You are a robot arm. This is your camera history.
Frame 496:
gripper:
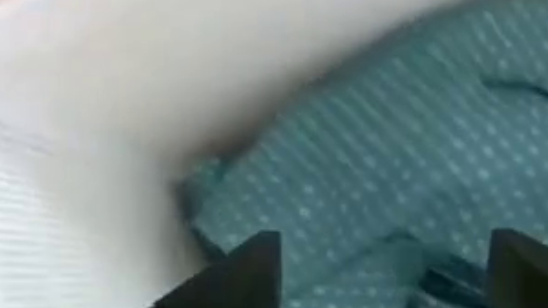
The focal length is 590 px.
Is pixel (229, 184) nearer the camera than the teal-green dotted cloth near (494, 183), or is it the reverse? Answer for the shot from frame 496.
teal-green dotted cloth near (494, 183)
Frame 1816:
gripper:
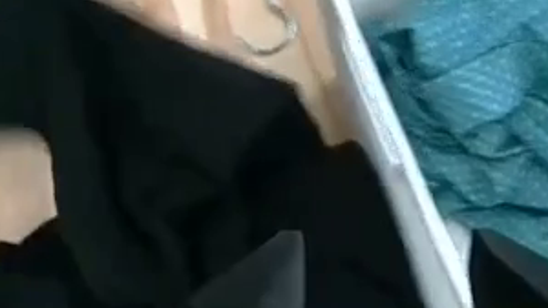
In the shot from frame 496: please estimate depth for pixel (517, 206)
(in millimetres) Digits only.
223
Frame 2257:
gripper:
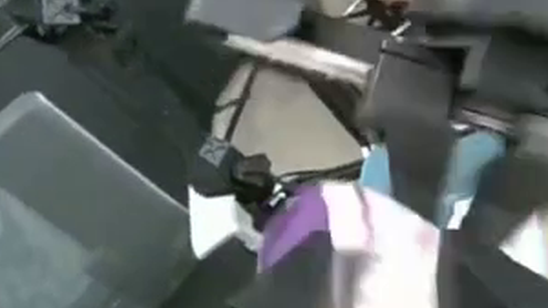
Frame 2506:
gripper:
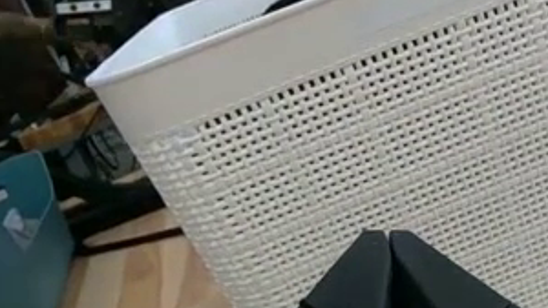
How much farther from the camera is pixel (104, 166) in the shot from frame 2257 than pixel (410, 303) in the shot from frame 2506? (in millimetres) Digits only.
1251
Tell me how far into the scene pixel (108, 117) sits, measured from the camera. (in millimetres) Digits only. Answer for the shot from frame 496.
260
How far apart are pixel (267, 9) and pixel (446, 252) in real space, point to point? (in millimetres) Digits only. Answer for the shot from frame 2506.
253
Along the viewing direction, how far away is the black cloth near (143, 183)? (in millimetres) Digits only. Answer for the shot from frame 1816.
412
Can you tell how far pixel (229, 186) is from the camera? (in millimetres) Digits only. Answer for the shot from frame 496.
270
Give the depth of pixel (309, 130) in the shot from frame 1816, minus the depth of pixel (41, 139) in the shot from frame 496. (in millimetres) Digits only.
181
